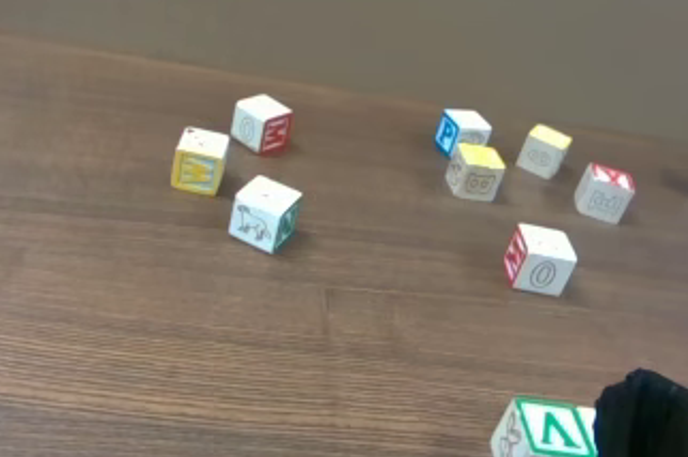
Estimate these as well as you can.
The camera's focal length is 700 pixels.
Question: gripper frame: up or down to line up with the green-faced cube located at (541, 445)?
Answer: Down

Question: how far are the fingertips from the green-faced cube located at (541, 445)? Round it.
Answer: About 23 centimetres

